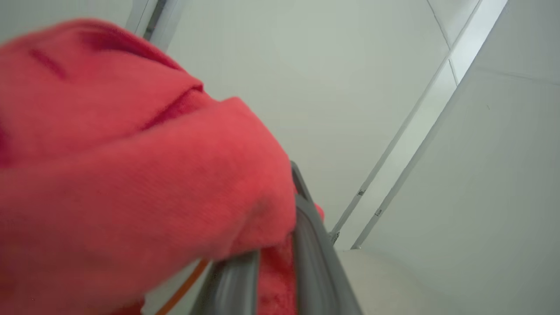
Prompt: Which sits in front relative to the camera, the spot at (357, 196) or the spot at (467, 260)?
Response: the spot at (467, 260)

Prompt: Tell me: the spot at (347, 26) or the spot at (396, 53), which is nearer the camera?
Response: the spot at (347, 26)

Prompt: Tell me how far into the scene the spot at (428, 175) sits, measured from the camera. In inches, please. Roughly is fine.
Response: 34 inches

